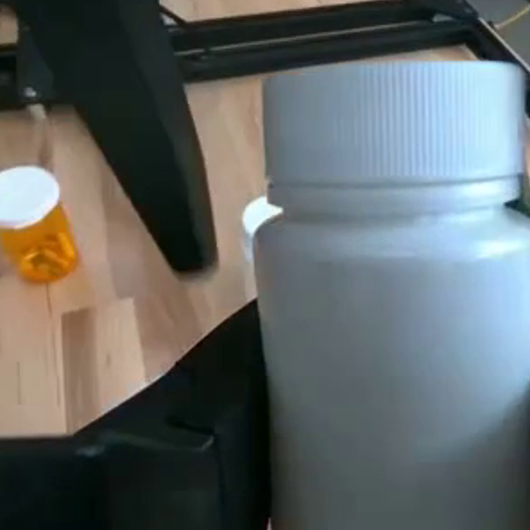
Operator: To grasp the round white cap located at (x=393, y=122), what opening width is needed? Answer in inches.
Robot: About 0.5 inches.
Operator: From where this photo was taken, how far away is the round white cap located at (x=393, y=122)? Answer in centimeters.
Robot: About 6.0 centimeters.
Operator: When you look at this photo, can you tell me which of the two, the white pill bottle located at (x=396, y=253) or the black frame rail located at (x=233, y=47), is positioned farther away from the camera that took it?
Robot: The black frame rail.
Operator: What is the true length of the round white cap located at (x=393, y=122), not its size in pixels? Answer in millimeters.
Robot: About 30 millimeters.
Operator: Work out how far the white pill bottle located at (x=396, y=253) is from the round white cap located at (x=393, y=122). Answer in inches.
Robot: About 0.5 inches.
